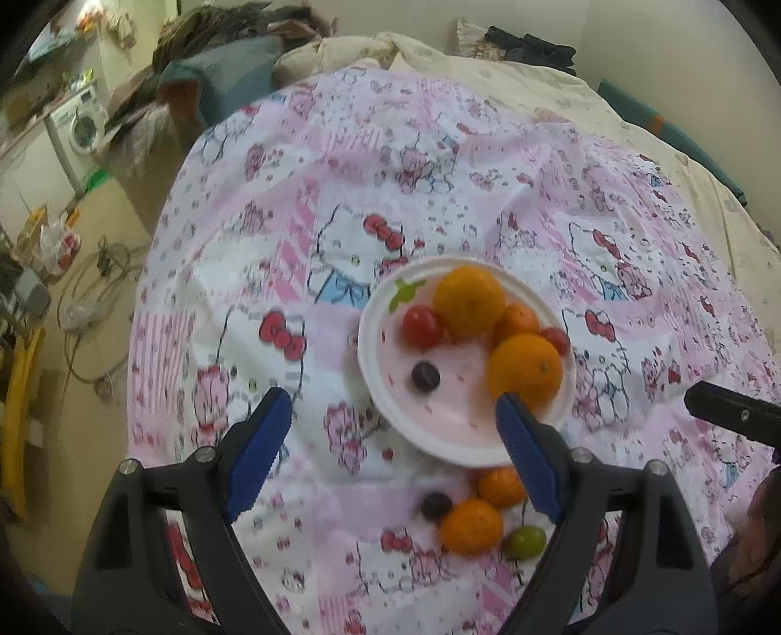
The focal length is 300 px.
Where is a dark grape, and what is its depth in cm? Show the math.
Pixel: (426, 375)
Edge pixels: (414, 366), (436, 388)
Span in pixels = √((436 − 414)² + (388 − 366)²) = 31 px
Real span ≈ 2.5 cm
Distance from the camera = focal length × real span / span in pixels = 300 × 2.5 / 31 = 24.2 cm
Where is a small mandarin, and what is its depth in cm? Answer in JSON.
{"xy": [518, 320], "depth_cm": 24.8}
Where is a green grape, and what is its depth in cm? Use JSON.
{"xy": [525, 542], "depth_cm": 15.7}
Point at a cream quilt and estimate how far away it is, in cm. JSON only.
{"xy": [513, 74], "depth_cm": 84.2}
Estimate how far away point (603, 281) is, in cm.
31.9
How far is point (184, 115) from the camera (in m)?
0.245
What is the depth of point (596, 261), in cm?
34.1
